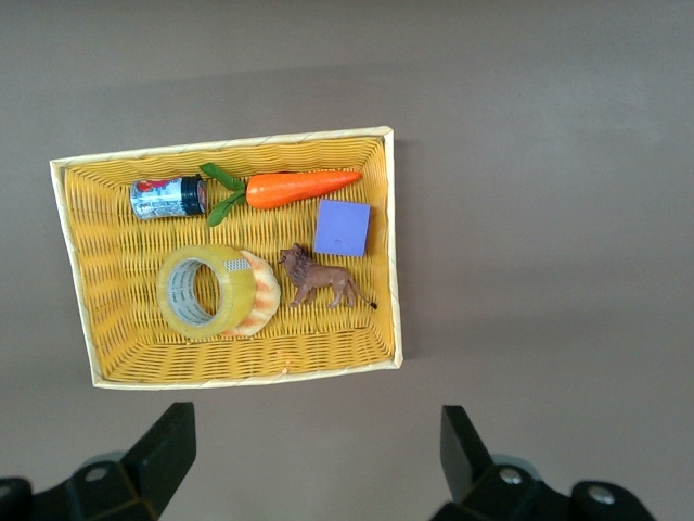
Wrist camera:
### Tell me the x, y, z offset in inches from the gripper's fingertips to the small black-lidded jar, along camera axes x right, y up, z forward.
(-7.4, 5.4, 13.0)

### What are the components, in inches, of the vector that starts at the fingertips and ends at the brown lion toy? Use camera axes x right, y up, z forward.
(-1.6, 1.7, 14.5)

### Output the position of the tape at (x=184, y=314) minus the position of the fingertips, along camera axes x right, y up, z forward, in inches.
(-7.6, -0.2, 13.9)

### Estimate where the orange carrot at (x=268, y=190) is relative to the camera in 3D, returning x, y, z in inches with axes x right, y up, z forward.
(-3.9, 3.4, 20.1)

